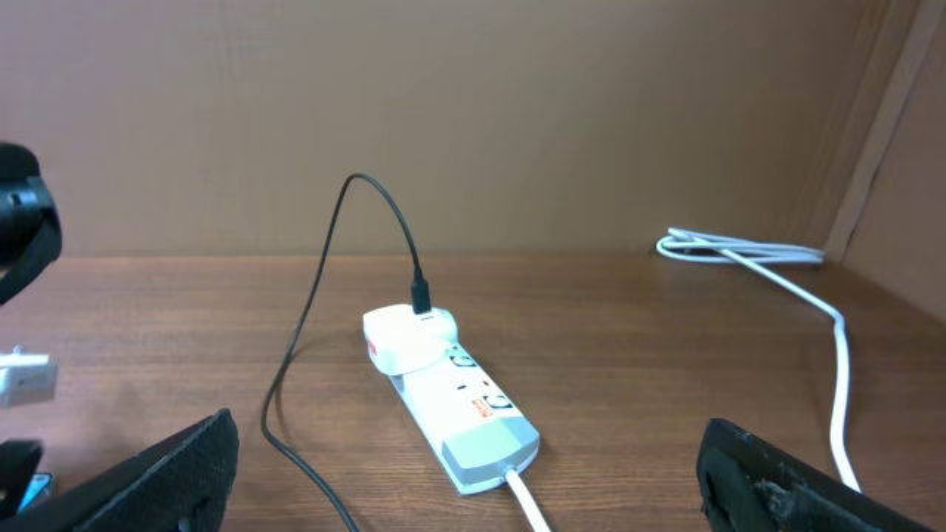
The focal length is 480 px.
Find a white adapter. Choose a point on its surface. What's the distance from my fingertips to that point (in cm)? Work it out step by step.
Where the fingertips would meet: pixel (467, 440), depth ~ 9.5 cm
White adapter: pixel (481, 435), depth ~ 31.8 cm
Forward = object depth - fingertip depth = 31.8 - 9.5 = 22.3 cm
Right of the fingertips ~ 0.9 cm
Down from the fingertips ~ 7.9 cm
Straight-line distance = sqrt(forward**2 + right**2 + down**2) = sqrt(22.3**2 + 0.9**2 + 7.9**2) = 23.7 cm
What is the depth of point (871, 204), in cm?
62.8
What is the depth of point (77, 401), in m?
0.37
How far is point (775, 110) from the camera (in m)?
0.61
